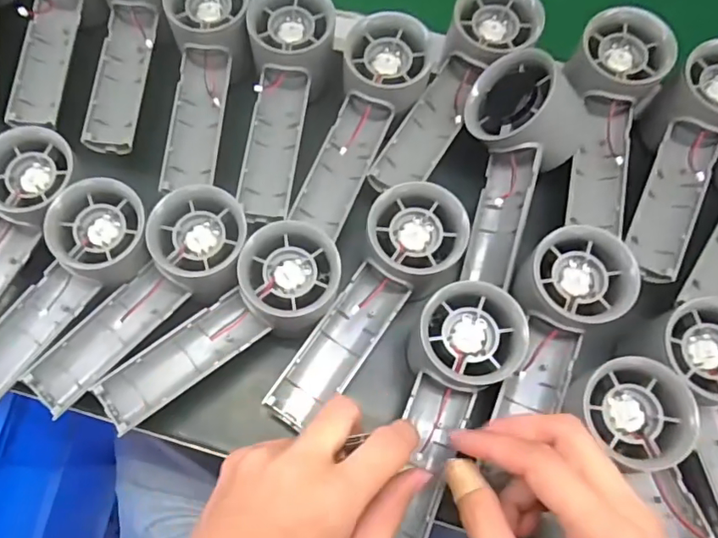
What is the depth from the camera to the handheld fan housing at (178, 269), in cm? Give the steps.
Edge pixels: (227, 191), (54, 416)
True size parallel to the image plane ≈ 16.9 cm
Size in the image = √((227 - 54)² + (416 - 191)²) = 284 px
Focal length ≈ 530 px
Depth = focal length × true size / size in the image = 530 × 16.9 / 284 = 31.5 cm
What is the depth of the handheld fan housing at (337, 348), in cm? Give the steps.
Edge pixels: (435, 184), (298, 430)
True size parallel to the image plane ≈ 16.6 cm
Size in the image = √((435 - 298)² + (430 - 184)²) = 282 px
Depth = focal length × true size / size in the image = 530 × 16.6 / 282 = 31.2 cm
